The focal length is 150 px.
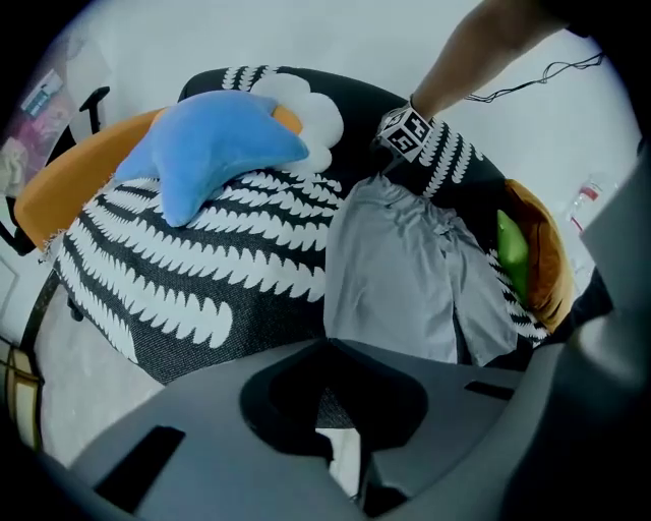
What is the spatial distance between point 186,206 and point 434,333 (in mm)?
363

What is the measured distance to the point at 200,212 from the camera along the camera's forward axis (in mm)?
184

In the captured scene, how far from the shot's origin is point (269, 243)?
17.7 cm

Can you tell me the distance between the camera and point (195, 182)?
0.155 metres

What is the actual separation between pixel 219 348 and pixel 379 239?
25.9cm

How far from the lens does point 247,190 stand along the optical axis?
0.233m

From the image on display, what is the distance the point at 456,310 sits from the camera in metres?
0.199

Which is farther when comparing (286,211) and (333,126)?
(333,126)

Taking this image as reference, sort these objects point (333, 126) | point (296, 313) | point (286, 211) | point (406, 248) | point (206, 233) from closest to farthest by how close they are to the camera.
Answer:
point (296, 313) → point (206, 233) → point (286, 211) → point (406, 248) → point (333, 126)

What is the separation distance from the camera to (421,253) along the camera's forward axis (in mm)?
275

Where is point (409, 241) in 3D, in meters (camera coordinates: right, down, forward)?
(0.172, -0.042, 0.295)

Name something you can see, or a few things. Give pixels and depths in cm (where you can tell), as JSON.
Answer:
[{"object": "white flower pillow", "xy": [306, 113]}, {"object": "blue star pillow", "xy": [209, 148], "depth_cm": 15.0}, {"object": "hem", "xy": [404, 349]}]

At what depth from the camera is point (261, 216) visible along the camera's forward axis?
0.659ft

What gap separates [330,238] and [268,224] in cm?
8.5

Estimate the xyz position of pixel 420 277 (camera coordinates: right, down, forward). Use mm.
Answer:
(157, 26, 232)

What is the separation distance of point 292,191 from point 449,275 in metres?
0.320

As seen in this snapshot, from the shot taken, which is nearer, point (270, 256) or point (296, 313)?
point (296, 313)

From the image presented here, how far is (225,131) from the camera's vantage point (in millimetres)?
155
